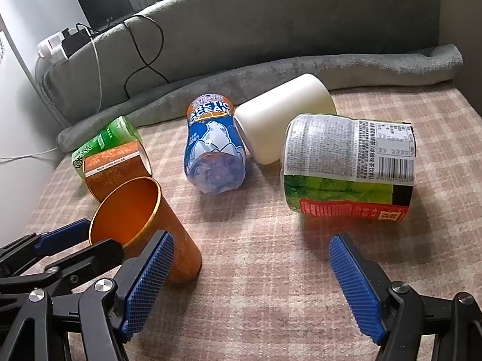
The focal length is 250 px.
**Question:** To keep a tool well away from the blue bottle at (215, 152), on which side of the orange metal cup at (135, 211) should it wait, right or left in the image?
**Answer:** left

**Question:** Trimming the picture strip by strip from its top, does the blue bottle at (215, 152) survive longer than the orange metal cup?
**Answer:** no

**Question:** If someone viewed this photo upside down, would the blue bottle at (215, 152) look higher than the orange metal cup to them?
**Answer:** no

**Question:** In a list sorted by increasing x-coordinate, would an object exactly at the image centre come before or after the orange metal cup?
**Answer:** after

